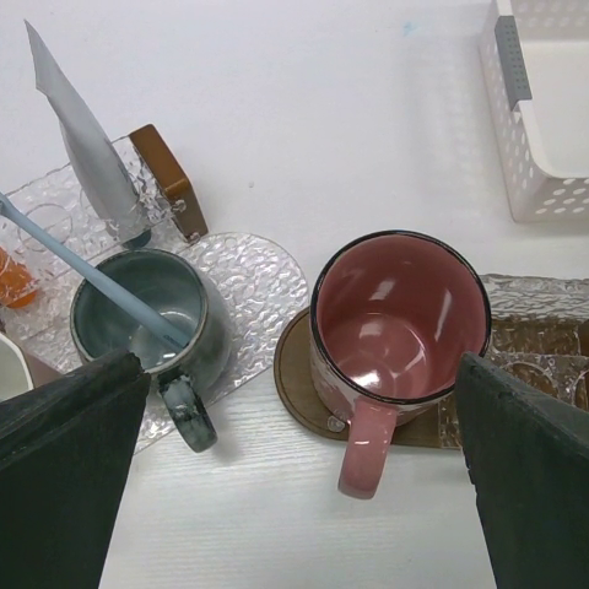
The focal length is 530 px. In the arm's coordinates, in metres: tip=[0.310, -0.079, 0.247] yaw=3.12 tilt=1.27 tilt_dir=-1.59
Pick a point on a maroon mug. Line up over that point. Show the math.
Maroon mug: pixel (399, 322)
Where the gripper would land: (306, 449)
Error right in the picture ≈ 0.061 m
Error up in the picture ≈ 0.078 m
Picture right, in the arm's axes = (cos(yaw), sin(yaw)) = (cos(3.12), sin(3.12)) = (-1.000, 0.022)
Picture up, in the arm's axes = (-sin(yaw), cos(yaw)) = (-0.022, -1.000)
Move = error right × picture right + error up × picture up = 0.061 × (-1.000, 0.022) + 0.078 × (-0.022, -1.000) = (-0.063, -0.077) m
New position = tip + move = (0.310, -0.079) + (-0.063, -0.077) = (0.247, -0.156) m
Length of the move = √((-0.063)² + (-0.077)²) = 0.099 m
Already lined up (within 0.02 m)? 0.099 ≥ 0.02, so no
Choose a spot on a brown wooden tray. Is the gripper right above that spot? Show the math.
Brown wooden tray: pixel (300, 390)
Where the gripper would land: (306, 449)
Error right in the picture ≈ -0.005 m
Error up in the picture ≈ 0.035 m
Picture right, in the arm's axes = (cos(yaw), sin(yaw)) = (cos(3.12), sin(3.12)) = (-1.000, 0.022)
Picture up, in the arm's axes = (-sin(yaw), cos(yaw)) = (-0.022, -1.000)
Move = error right × picture right + error up × picture up = -0.005 × (-1.000, 0.022) + 0.035 × (-0.022, -1.000) = (0.004, -0.035) m
New position = tip + move = (0.310, -0.079) + (0.004, -0.035) = (0.314, -0.114) m
Length of the move = √(0.004² + (-0.035)²) = 0.035 m
Lined up (within 0.02 m)? 0.035 ≥ 0.02, so no
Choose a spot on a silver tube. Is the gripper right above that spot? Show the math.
Silver tube: pixel (87, 140)
Where the gripper would land: (306, 449)
Error right in the picture ≈ -0.120 m
Error up in the picture ≈ 0.146 m
Picture right, in the arm's axes = (cos(yaw), sin(yaw)) = (cos(3.12), sin(3.12)) = (-1.000, 0.022)
Picture up, in the arm's axes = (-sin(yaw), cos(yaw)) = (-0.022, -1.000)
Move = error right × picture right + error up × picture up = -0.120 × (-1.000, 0.022) + 0.146 × (-0.022, -1.000) = (0.117, -0.149) m
New position = tip + move = (0.310, -0.079) + (0.117, -0.149) = (0.427, -0.228) m
Length of the move = √(0.117² + (-0.149)²) = 0.189 m
Lined up (within 0.02 m)? 0.189 ≥ 0.02, so no
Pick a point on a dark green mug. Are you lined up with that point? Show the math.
Dark green mug: pixel (169, 287)
Where the gripper would land: (306, 449)
Error right in the picture ≈ -0.091 m
Error up in the picture ≈ 0.097 m
Picture right, in the arm's axes = (cos(yaw), sin(yaw)) = (cos(3.12), sin(3.12)) = (-1.000, 0.022)
Picture up, in the arm's axes = (-sin(yaw), cos(yaw)) = (-0.022, -1.000)
Move = error right × picture right + error up × picture up = -0.091 × (-1.000, 0.022) + 0.097 × (-0.022, -1.000) = (0.089, -0.099) m
New position = tip + move = (0.310, -0.079) + (0.089, -0.099) = (0.399, -0.178) m
Length of the move = √(0.089² + (-0.099)²) = 0.133 m
Lined up (within 0.02 m)? 0.133 ≥ 0.02, so no
